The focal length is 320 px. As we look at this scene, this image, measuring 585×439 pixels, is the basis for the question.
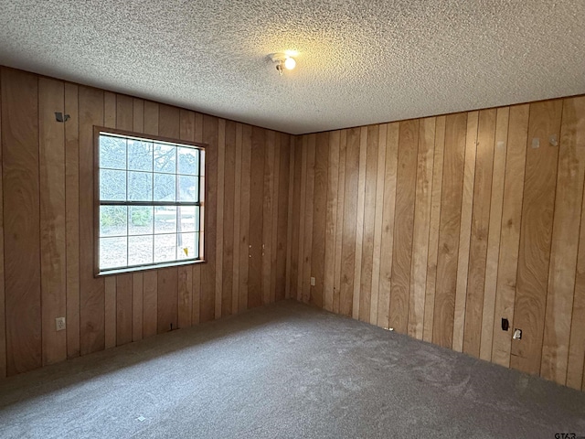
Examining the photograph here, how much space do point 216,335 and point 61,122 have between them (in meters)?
2.38

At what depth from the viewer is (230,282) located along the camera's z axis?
3.89m

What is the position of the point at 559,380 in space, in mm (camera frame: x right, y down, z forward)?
(2178, 1307, 2586)

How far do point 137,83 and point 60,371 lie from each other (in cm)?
238

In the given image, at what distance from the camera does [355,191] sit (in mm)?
3889

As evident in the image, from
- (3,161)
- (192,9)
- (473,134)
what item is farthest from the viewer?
(473,134)

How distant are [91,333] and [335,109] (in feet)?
10.00

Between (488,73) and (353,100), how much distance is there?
3.41ft

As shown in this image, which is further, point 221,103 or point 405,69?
point 221,103

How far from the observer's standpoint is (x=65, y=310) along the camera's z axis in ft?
8.75

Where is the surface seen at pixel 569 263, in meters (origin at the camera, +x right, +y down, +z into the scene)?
(2.21, 0.35, 2.53)

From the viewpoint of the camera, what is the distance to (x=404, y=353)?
9.91ft

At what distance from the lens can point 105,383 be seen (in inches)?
93.2

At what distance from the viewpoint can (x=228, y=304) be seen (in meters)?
3.88

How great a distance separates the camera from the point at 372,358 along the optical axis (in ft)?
9.51

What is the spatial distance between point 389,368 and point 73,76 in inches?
137

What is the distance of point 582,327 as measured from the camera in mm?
2494

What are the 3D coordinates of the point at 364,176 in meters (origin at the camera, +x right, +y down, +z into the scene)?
(0.86, -0.52, 3.79)

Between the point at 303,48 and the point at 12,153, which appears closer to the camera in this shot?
the point at 303,48

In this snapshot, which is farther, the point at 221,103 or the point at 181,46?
the point at 221,103

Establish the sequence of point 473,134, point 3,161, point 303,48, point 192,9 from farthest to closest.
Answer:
point 473,134, point 3,161, point 303,48, point 192,9

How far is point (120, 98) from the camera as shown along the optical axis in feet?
9.43

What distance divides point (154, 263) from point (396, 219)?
8.61ft
